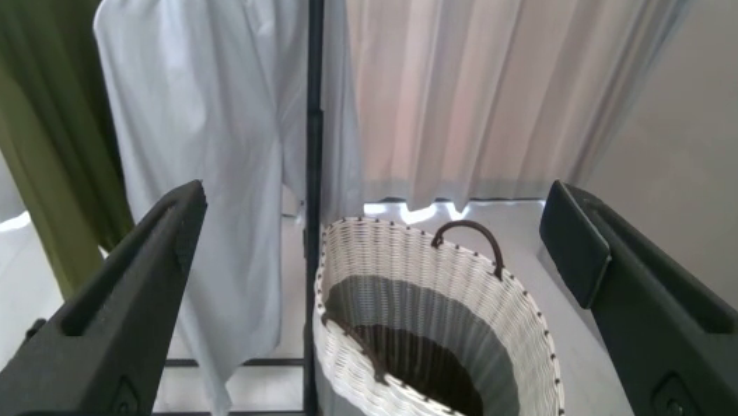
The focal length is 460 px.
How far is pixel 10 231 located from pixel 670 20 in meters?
2.205

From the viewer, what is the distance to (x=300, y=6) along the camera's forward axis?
61.7 cm

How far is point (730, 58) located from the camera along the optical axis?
1101 millimetres

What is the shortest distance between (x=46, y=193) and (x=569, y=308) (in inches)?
55.64

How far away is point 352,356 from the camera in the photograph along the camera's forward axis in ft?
2.300

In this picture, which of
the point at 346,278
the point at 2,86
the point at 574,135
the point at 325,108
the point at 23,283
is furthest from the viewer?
the point at 574,135

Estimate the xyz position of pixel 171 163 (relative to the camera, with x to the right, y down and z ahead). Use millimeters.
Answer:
(-239, -54, 539)

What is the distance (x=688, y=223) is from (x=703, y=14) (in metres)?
0.518

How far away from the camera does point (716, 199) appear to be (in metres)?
1.114

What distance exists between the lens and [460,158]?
5.492 ft

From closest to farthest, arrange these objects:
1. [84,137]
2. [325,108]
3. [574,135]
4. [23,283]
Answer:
[84,137] → [325,108] → [23,283] → [574,135]

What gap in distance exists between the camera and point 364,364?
0.678m

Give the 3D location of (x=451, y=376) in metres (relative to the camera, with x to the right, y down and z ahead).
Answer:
(0.184, 0.380, 1.046)

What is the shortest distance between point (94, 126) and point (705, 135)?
1.310 metres

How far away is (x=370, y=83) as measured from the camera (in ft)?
4.662

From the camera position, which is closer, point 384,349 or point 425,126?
point 384,349

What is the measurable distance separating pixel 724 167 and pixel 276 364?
1.166 metres

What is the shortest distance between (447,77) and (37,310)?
4.565ft

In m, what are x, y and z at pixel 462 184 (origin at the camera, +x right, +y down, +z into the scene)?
(0.340, -0.088, 1.704)

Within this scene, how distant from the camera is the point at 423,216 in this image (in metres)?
1.763

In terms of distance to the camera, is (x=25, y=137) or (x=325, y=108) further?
(x=325, y=108)

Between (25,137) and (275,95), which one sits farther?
(275,95)

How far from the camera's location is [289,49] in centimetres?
64.3
